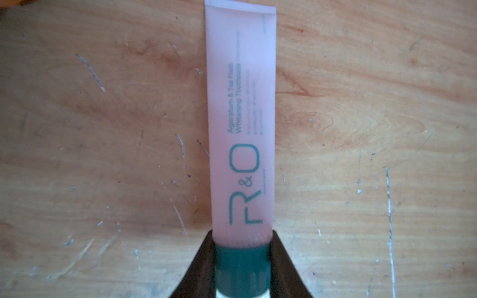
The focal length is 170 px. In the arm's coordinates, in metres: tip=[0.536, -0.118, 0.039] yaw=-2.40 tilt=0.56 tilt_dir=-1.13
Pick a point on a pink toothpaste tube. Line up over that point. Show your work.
Pink toothpaste tube: at (240, 116)
Going straight down, the gripper lands at: (239, 239)
Offset right in the picture ≈ -0.001 m
Offset up in the picture ≈ 0.065 m
Picture right, in the arm's axes = (cos(yaw), sin(yaw)) = (cos(-2.40), sin(-2.40)) = (-0.737, -0.675)
Picture up, in the arm's axes = (-sin(yaw), cos(yaw)) = (0.675, -0.737)
Move = offset right × picture right + offset up × picture up = -0.001 × (-0.737, -0.675) + 0.065 × (0.675, -0.737) = (0.045, -0.047) m
Target = tip + move = (0.536, -0.118) + (0.045, -0.047) = (0.581, -0.165) m
Distance to move = √(0.045² + (-0.047)²) = 0.065 m
Already lined up (within 0.02 m)? 0.065 ≥ 0.02, so no
